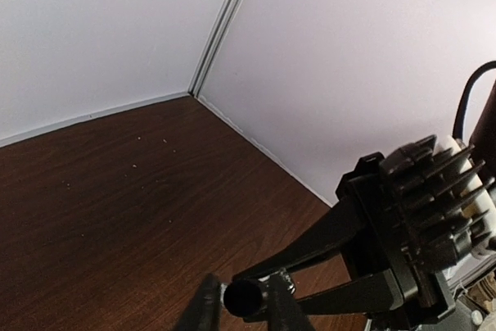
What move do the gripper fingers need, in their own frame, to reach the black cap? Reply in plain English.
Travel 0.1 cm left, 0.1 cm down and 0.5 cm back.
